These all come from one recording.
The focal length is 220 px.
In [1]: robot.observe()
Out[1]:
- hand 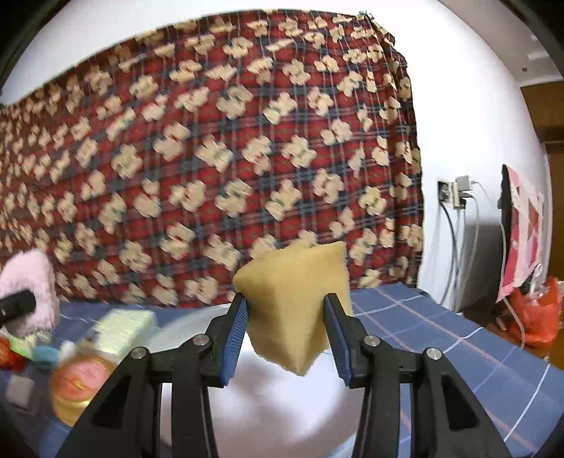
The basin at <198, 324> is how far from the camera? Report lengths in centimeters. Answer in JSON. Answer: {"result_cm": 28.3}
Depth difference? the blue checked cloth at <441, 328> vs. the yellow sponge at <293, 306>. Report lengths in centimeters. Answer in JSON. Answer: {"result_cm": 18.8}
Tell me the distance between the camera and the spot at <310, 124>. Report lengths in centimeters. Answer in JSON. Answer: {"result_cm": 43.7}
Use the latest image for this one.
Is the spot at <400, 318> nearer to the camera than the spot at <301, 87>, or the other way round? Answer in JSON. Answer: {"result": "spot at <400, 318>"}
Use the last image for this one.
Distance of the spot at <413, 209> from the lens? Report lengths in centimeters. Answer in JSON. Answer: {"result_cm": 48.2}
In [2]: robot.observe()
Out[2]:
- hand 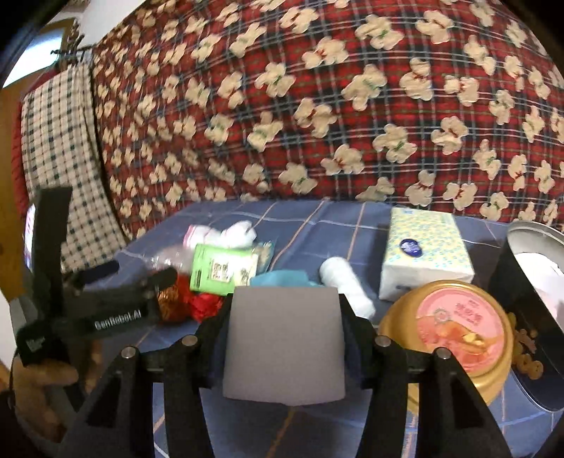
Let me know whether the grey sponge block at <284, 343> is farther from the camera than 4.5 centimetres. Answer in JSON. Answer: {"result": true}
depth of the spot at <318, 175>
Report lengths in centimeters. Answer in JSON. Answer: {"result_cm": 39.6}
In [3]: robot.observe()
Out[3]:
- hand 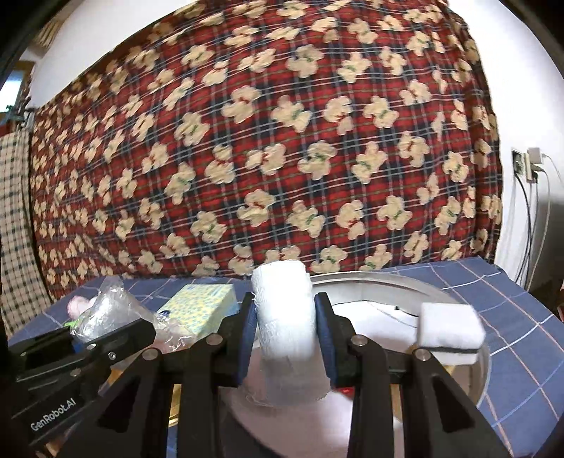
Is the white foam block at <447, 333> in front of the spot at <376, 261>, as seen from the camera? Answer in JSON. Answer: {"result": true}
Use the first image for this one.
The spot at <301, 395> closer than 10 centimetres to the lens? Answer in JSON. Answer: {"result": false}
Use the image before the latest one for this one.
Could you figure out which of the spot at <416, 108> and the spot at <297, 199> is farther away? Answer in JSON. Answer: {"result": "spot at <297, 199>"}
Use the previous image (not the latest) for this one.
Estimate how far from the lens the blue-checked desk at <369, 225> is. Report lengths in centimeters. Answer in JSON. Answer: {"result_cm": 32.9}
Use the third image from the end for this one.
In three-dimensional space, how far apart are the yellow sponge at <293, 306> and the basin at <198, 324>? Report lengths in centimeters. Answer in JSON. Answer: {"result_cm": 24.1}
